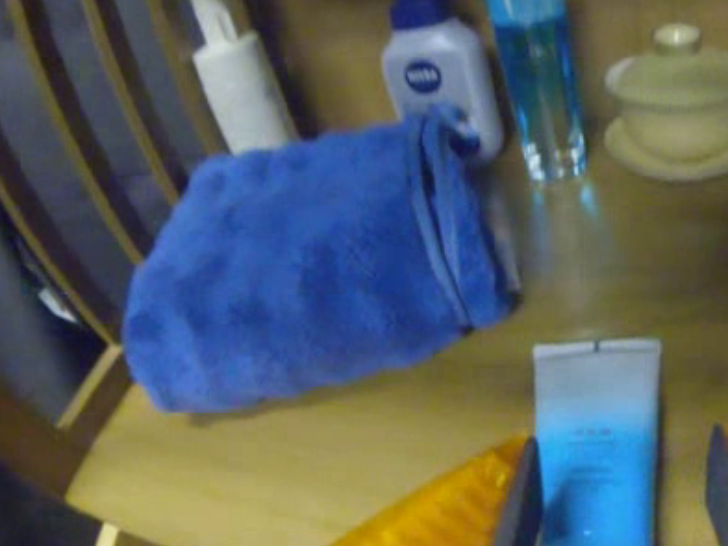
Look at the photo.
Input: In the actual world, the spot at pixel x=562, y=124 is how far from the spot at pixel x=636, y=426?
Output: 0.200 m
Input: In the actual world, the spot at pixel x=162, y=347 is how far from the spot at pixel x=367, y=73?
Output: 0.273 m
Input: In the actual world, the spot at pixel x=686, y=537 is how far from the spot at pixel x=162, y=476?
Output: 0.209 m
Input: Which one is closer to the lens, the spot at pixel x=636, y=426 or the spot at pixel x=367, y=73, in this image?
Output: The spot at pixel x=636, y=426
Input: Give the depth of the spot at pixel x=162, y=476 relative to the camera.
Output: 0.246 m
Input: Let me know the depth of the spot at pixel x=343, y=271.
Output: 0.225 m
